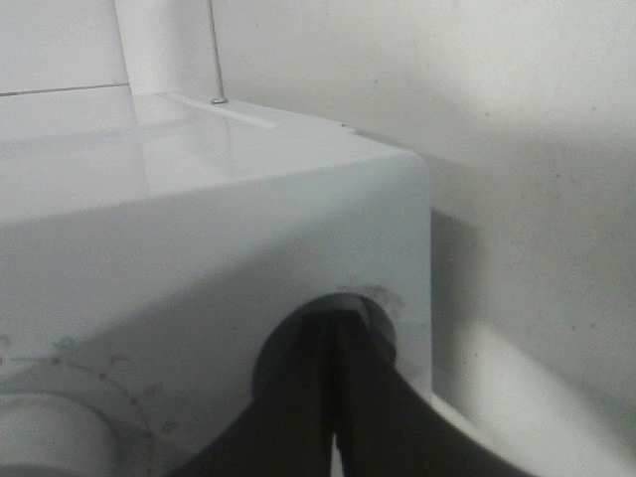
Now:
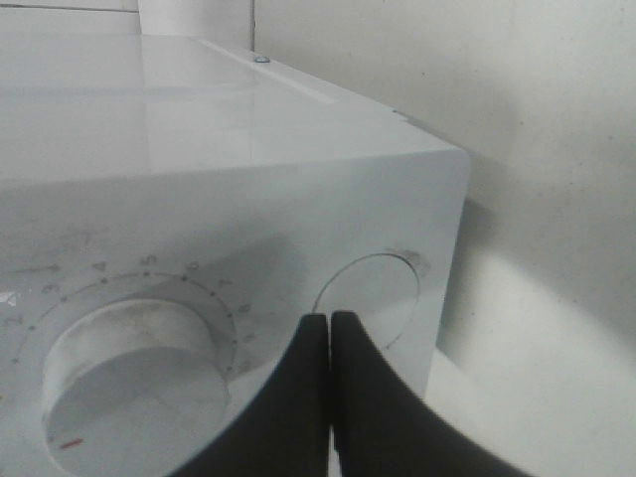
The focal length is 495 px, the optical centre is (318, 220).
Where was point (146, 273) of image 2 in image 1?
[1, 360]
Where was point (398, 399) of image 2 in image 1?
on the gripper
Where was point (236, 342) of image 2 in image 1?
[151, 435]
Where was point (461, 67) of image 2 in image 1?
[412, 63]
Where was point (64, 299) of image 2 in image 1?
out of view
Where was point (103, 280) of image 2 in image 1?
out of view
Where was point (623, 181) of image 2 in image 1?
[623, 159]
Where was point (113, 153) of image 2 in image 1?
out of view
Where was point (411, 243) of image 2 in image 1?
[372, 277]
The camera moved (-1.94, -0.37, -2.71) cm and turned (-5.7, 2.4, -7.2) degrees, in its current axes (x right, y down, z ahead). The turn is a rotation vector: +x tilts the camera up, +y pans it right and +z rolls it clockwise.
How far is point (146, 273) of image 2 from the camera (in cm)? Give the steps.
Same point in image 1: (1, 360)
Lens distortion: small
Without the rotation = (1, 360) rotated by (5.7, -2.4, 7.2) degrees = (-35, 269)
Disparity in x = -35 - 146 = -181 px
Pixels from centre = -35 - 318 = -353 px
Depth = (focal length × move right - pixels from centre × move ahead) / disparity = (495 × (-1.94) - (-353) × (-2.71)) / (-181) = (-960.3 - 956.63) / (-181) = -1916.93 / (-181) = 10.6 cm
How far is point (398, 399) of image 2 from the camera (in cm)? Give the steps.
Same point in image 1: it moves with the camera, so can't triangulate
Depth ≈ 8.1 cm
